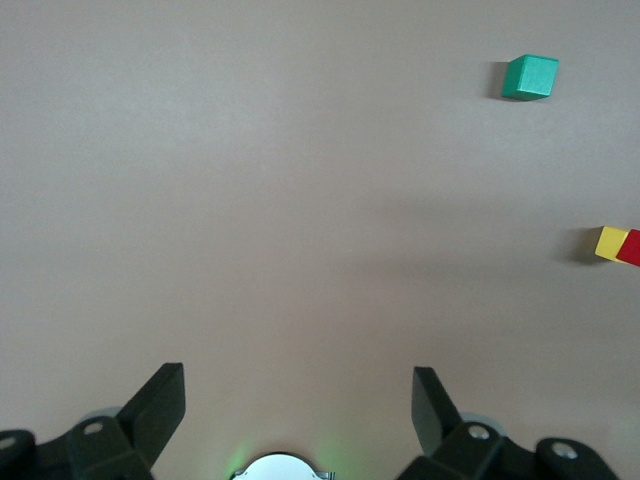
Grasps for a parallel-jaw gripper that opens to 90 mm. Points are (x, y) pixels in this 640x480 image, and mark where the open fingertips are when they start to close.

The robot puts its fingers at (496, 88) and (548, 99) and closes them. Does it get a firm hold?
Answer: Yes

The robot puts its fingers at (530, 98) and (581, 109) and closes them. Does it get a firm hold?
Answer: No

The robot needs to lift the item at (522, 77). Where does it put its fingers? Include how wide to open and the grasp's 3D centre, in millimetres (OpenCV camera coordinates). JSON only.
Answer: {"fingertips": [[527, 51], [533, 107]], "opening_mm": 80, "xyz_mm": [305, -242, 566]}

